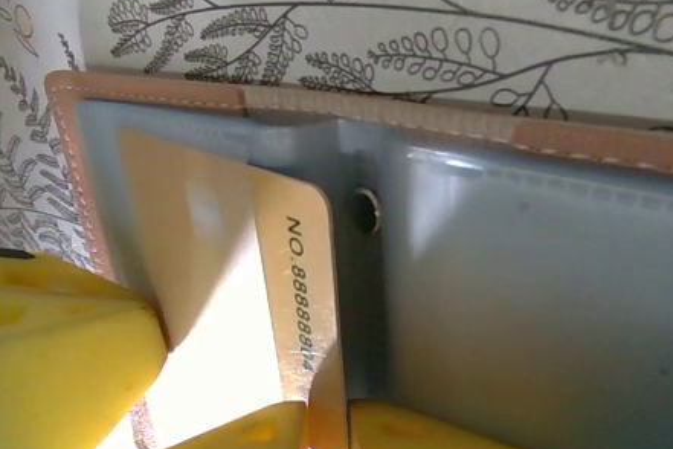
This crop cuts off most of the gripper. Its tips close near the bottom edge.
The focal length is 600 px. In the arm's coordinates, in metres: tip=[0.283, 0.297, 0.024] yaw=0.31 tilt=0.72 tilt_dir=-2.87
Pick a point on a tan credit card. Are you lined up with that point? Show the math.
Tan credit card: pixel (235, 235)
Going straight down, the gripper lands at: (331, 424)
Offset right in the picture ≈ -0.020 m
Offset up in the picture ≈ 0.027 m
Picture right, in the arm's axes = (cos(yaw), sin(yaw)) = (cos(0.31), sin(0.31)) = (0.952, 0.305)
Picture up, in the arm's axes = (-sin(yaw), cos(yaw)) = (-0.305, 0.952)
Move = offset right × picture right + offset up × picture up = -0.020 × (0.952, 0.305) + 0.027 × (-0.305, 0.952) = (-0.027, 0.020) m
Goal = tip + move = (0.283, 0.297) + (-0.027, 0.020) = (0.256, 0.317) m
Distance to move = √((-0.027)² + 0.020²) = 0.034 m
Lined up (within 0.02 m)? 0.034 ≥ 0.02, so no
